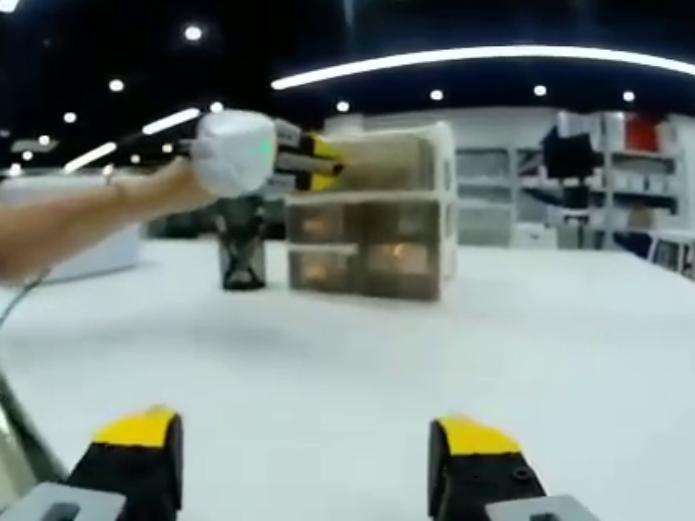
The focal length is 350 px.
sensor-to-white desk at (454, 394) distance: 23 centimeters
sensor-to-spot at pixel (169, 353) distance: 30 centimeters
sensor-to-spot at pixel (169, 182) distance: 32 centimeters
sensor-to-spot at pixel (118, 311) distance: 43 centimeters
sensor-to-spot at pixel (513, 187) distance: 458 centimeters
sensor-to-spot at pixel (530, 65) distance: 376 centimeters
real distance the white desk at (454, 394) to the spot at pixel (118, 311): 45 centimeters
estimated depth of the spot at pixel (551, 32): 261 centimeters
